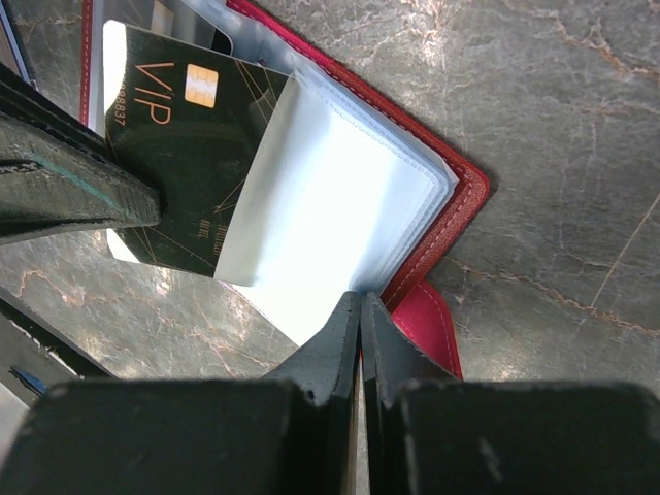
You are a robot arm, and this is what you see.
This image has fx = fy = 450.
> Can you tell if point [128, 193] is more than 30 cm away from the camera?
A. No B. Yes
A
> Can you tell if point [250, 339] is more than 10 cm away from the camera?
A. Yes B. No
A
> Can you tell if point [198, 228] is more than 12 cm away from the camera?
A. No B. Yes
B
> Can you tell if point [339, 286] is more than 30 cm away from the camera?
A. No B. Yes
A
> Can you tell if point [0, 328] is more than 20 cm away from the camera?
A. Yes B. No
A
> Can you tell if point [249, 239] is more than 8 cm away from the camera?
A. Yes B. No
A
